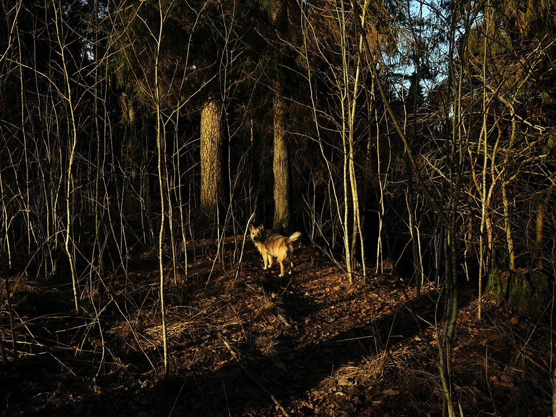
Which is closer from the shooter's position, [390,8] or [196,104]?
[390,8]

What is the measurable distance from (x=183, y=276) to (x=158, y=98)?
4002mm

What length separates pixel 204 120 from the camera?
1092 centimetres

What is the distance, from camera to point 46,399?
13.5 feet

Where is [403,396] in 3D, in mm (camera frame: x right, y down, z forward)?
(1259, 1887, 4266)

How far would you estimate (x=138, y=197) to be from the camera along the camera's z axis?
6.01 meters

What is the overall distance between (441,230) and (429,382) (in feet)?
7.76

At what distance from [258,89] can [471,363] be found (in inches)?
307

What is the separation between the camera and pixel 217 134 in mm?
10942

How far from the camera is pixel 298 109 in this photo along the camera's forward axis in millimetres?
10316

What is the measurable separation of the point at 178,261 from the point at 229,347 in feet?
9.10

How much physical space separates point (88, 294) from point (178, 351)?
1.47 metres

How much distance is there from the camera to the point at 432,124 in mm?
6534

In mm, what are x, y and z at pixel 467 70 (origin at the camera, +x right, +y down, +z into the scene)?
(1160, -844, 2611)

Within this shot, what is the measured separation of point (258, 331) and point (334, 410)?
180 cm

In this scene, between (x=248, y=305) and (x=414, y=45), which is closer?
(x=414, y=45)

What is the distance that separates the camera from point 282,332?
5856 mm

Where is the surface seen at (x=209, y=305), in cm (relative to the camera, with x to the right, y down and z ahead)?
(-102, 145, 625)

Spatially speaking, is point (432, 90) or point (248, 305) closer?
point (432, 90)

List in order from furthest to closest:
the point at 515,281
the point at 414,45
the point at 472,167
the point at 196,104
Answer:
the point at 196,104 → the point at 515,281 → the point at 414,45 → the point at 472,167

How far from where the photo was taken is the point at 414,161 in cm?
232

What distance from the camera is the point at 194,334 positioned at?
5.49 m

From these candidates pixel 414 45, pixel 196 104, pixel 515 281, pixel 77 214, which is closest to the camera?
pixel 414 45
